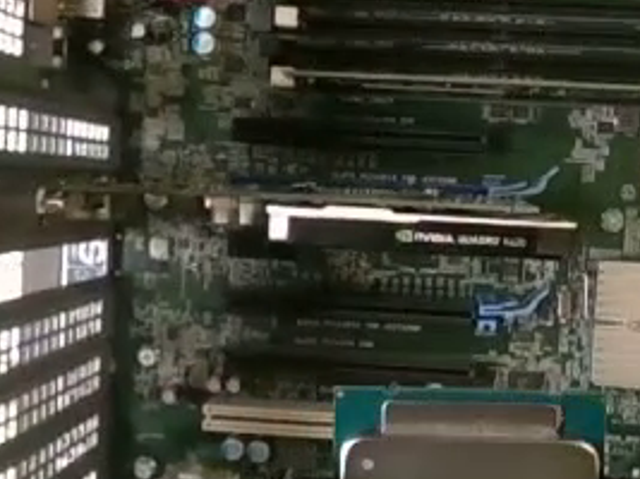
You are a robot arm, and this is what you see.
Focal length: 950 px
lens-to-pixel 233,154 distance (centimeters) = 34.7
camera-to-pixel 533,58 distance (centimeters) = 32.8
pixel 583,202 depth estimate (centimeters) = 33.2
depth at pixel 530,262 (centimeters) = 33.5
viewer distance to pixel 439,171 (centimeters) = 33.7
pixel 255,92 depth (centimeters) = 34.4
